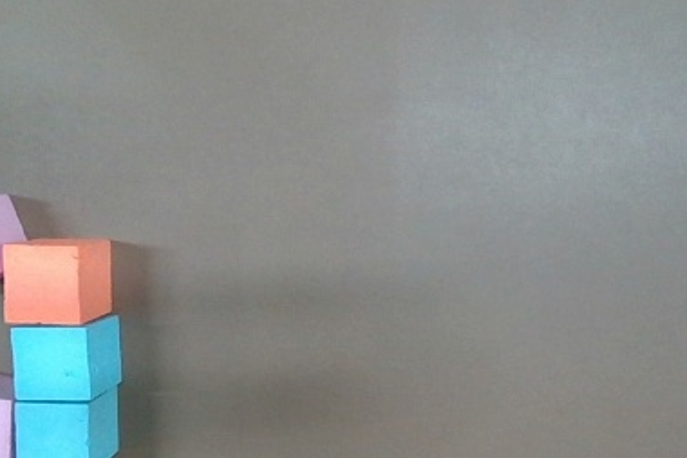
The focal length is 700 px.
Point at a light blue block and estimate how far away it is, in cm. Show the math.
Position in the image: (65, 364)
Endpoints: (65, 326), (70, 400)
Size in the image = sqrt((70 - 65)^2 + (400 - 326)^2) = 74 px
True size: about 5.9 cm
Depth = focal length * true size / size in the image = 700 * 5.9 / 74 = 55.8 cm
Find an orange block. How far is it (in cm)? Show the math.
Position in the image: (56, 279)
Endpoints: (57, 239), (57, 324)
Size in the image = 324 - 239 = 85 px
True size: about 6.6 cm
Depth = focal length * true size / size in the image = 700 * 6.6 / 85 = 54.4 cm
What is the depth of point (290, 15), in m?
0.565
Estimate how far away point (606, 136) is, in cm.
57.6
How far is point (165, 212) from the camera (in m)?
0.589
